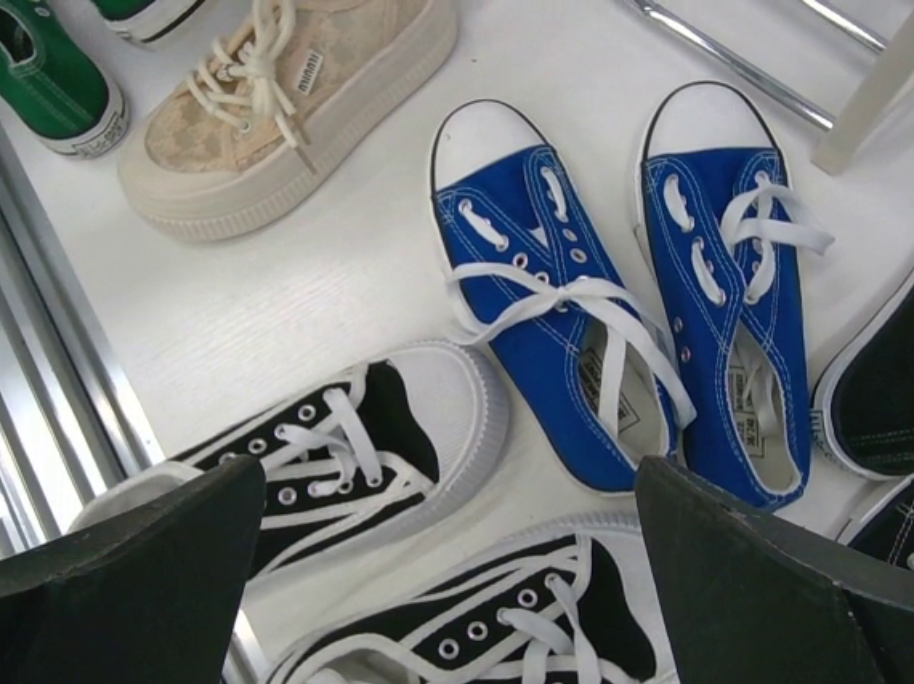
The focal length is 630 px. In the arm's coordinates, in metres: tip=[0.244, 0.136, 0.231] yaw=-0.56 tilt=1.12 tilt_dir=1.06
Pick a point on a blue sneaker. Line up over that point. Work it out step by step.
Blue sneaker: pixel (536, 289)
Spot straight below the gripper: (489, 517)
Error right in the image ≈ 0.028 m
Error up in the image ≈ 0.108 m
Image right, in the arm's axes = (cos(yaw), sin(yaw)) = (cos(-0.56), sin(-0.56)) = (0.847, -0.531)
Image up, in the arm's axes = (-sin(yaw), cos(yaw)) = (0.531, 0.847)
Move = error right * image right + error up * image up = 0.028 * (0.847, -0.531) + 0.108 * (0.531, 0.847) = (0.081, 0.077) m
Target = tip + move = (0.244, 0.136) + (0.081, 0.077) = (0.325, 0.213) m
Distance to move = sqrt(0.081^2 + 0.077^2) = 0.112 m
Lined up before moving (within 0.02 m)? 0.112 >= 0.02, so no
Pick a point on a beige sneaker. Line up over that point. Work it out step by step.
Beige sneaker: pixel (268, 116)
Spot straight below the gripper: (489, 517)
Error right in the image ≈ -0.124 m
Error up in the image ≈ 0.223 m
Image right, in the arm's axes = (cos(yaw), sin(yaw)) = (cos(-0.56), sin(-0.56)) = (0.847, -0.531)
Image up, in the arm's axes = (-sin(yaw), cos(yaw)) = (0.531, 0.847)
Move = error right * image right + error up * image up = -0.124 * (0.847, -0.531) + 0.223 * (0.531, 0.847) = (0.013, 0.255) m
Target = tip + move = (0.244, 0.136) + (0.013, 0.255) = (0.257, 0.391) m
Distance to move = sqrt(0.013^2 + 0.255^2) = 0.255 m
Lined up before moving (within 0.02 m)? 0.255 >= 0.02, so no
